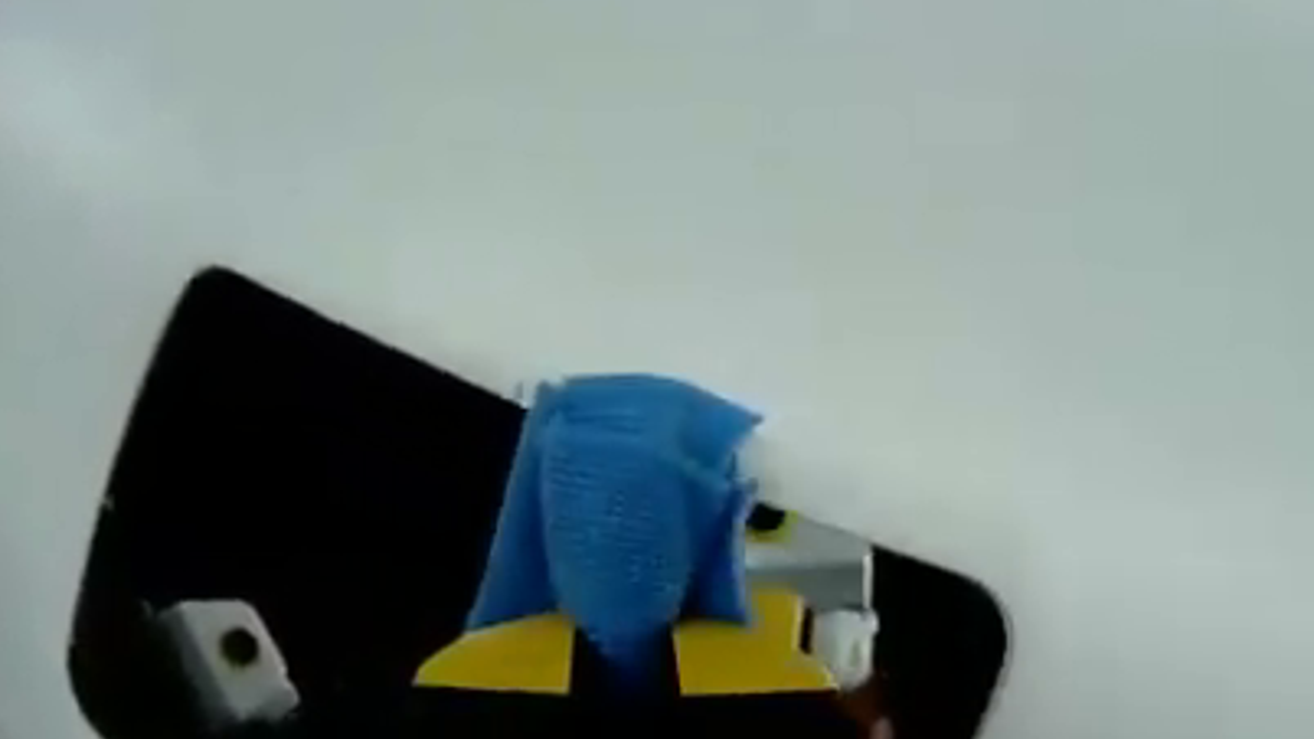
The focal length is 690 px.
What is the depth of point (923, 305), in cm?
13.7
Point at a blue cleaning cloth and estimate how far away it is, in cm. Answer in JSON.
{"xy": [625, 492], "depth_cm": 10.4}
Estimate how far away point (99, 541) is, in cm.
16.5
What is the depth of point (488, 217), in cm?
16.7
